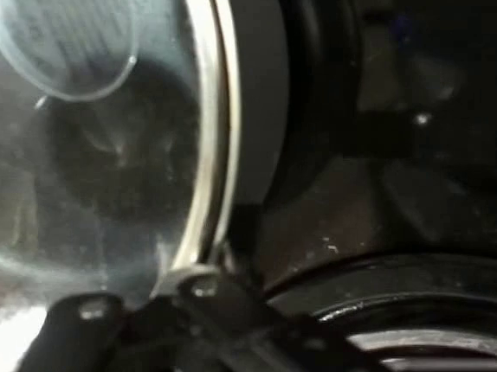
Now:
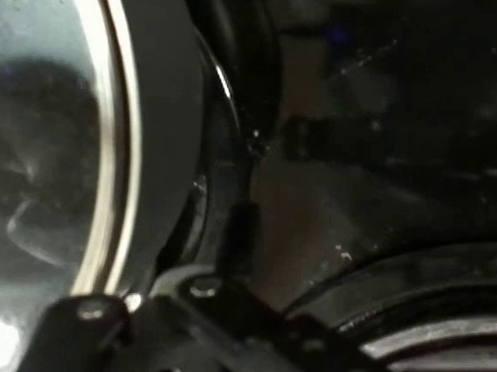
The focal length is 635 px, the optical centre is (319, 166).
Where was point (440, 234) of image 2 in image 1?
[429, 240]
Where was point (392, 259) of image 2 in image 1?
[378, 259]
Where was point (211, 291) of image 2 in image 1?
on the gripper
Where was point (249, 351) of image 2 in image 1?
on the gripper
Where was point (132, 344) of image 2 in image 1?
on the gripper
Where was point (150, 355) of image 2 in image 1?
on the gripper
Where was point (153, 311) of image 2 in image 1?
on the gripper
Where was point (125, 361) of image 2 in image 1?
on the gripper
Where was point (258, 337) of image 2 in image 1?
on the gripper
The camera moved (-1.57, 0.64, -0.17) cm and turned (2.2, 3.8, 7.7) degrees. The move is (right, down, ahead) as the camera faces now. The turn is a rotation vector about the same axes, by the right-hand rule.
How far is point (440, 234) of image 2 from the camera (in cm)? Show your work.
In image 1: (429, 240)
Lens distortion: small
Corrected for the turn = (429, 240) rotated by (-2.2, -3.8, -7.7) degrees = (397, 251)
Shift in x = 397 - 440 = -43 px
Pixels from centre = 397 - 319 = 78 px
Depth = (focal length × move right - pixels from centre × move ahead) / shift = (635 × (-1.57) - 78 × (-0.17)) / (-43) = (-996.95 - (-13.26)) / (-43) = -983.69 / (-43) = 22.9 cm
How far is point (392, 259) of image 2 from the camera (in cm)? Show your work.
In image 1: (378, 259)
Lens distortion: small
Corrected for the turn = (378, 259) rotated by (-2.2, -3.8, -7.7) degrees = (350, 278)
Shift in x = 350 - 392 = -42 px
Pixels from centre = 350 - 319 = 31 px
Depth = (focal length × move right - pixels from centre × move ahead) / shift = (635 × (-1.57) - 31 × (-0.17)) / (-42) = (-996.95 - (-5.27)) / (-42) = -991.68 / (-42) = 23.6 cm
